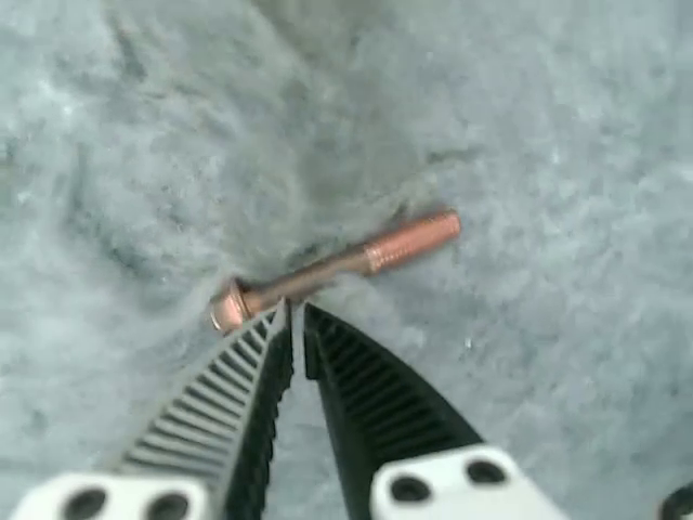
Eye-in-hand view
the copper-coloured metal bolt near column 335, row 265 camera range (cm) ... 14.3
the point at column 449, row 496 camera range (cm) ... 7.1
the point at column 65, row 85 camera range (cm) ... 14.0
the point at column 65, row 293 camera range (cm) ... 14.3
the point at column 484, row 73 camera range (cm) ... 14.4
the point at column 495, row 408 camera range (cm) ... 15.2
